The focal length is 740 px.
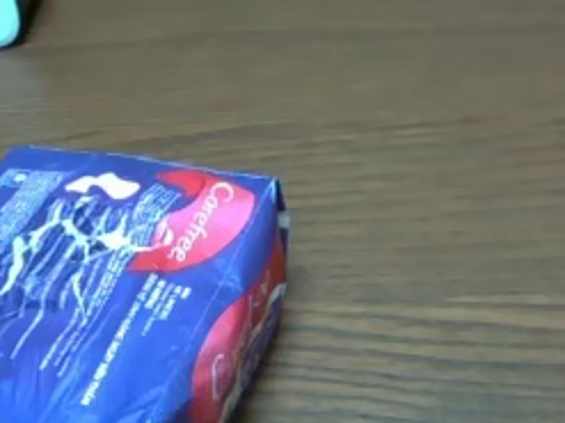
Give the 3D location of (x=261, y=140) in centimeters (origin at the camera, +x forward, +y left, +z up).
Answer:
(38.1, 1.1, 3.5)

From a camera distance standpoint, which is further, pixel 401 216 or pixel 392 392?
pixel 401 216

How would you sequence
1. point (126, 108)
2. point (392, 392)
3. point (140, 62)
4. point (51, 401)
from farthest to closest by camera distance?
point (140, 62)
point (126, 108)
point (392, 392)
point (51, 401)

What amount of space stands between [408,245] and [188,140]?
132 mm

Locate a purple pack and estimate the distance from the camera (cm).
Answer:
(69,339), 21.4 cm

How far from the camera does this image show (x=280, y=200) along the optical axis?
266 millimetres

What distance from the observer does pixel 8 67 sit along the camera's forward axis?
1.501 ft

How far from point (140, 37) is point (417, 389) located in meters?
0.305

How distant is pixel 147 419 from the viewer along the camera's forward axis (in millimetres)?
194

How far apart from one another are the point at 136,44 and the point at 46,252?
0.254m

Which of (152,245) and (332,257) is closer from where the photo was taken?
(152,245)

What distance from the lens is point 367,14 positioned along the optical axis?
1.536ft

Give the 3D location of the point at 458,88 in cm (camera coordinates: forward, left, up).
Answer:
(40.3, -9.0, 6.3)

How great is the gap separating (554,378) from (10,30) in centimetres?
38.0

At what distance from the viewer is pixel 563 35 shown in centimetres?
43.4

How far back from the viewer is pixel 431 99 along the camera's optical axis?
396 millimetres

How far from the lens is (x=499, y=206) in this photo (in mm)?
331

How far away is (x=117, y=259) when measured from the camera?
0.777ft
